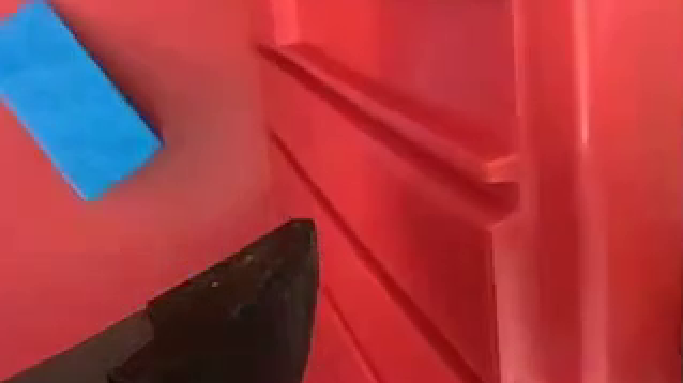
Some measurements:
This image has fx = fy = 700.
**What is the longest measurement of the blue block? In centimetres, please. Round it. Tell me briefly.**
Maybe 6 centimetres.

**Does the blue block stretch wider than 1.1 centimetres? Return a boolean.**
True

